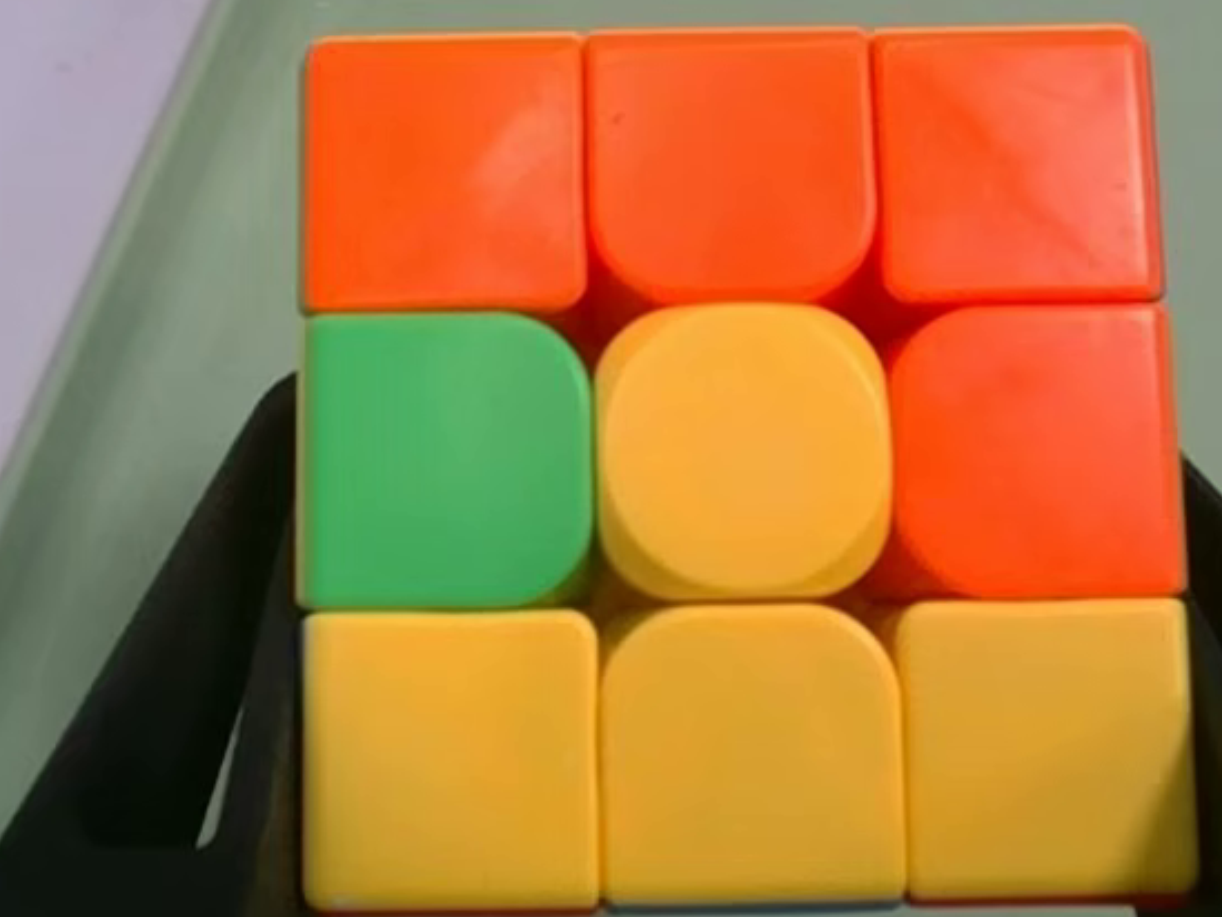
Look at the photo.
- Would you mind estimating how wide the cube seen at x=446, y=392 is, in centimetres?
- About 2 centimeters
